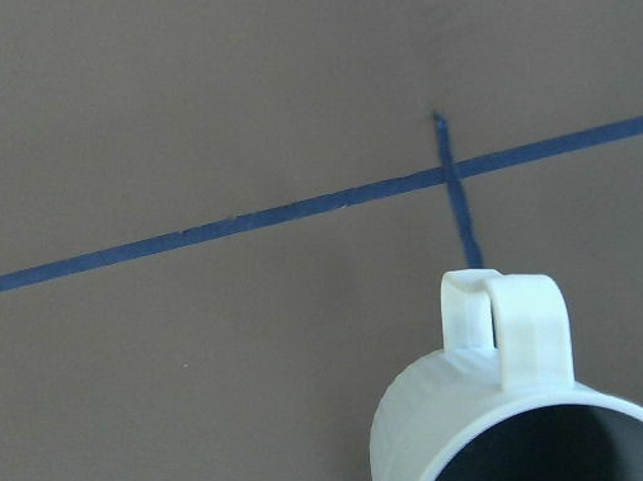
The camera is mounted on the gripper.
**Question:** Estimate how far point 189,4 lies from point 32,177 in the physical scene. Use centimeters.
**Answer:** 14.6 centimeters.

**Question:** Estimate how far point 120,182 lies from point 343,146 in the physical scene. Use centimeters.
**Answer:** 14.0 centimeters.

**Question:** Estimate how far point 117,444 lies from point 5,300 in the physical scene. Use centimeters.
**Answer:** 11.6 centimeters.

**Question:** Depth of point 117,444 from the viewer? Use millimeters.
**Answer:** 381 millimeters.

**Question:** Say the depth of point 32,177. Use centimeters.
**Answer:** 37.8 centimeters.

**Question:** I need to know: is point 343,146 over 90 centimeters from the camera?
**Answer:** No.

